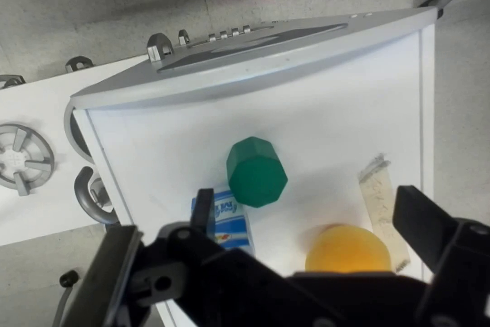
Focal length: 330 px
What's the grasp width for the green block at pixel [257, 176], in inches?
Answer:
1.5in
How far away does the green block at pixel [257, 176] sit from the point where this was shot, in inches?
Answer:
8.8in
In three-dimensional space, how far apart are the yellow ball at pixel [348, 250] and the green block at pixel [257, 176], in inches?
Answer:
3.5in
